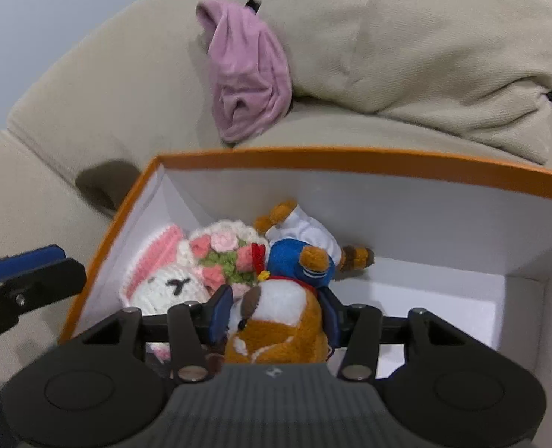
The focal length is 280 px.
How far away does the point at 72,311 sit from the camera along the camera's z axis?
0.137m

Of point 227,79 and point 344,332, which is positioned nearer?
point 344,332

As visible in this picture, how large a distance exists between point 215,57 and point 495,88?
31.9 cm

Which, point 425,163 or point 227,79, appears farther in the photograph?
point 227,79

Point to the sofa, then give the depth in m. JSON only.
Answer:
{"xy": [93, 98], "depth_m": 0.284}

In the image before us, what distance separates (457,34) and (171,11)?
0.429m

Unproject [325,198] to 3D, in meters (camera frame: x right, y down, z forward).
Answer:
(0.027, -0.014, 0.153)

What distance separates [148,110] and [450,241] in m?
0.374

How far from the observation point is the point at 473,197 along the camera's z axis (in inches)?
4.12

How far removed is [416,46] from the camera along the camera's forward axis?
0.209m

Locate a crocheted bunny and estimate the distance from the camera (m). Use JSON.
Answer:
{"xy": [168, 277], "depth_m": 0.174}

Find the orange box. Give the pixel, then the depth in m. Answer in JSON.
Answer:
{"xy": [355, 160], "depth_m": 0.123}

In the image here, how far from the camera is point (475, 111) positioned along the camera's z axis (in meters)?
0.205

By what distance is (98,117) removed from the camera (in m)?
0.288

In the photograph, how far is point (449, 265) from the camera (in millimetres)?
172

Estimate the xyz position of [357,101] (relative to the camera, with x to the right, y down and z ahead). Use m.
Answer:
(0.089, -0.135, 0.276)

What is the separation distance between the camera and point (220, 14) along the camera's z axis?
297mm

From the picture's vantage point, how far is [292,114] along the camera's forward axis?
0.342m

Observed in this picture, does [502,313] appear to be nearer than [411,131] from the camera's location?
Yes

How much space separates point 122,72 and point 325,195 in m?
0.349
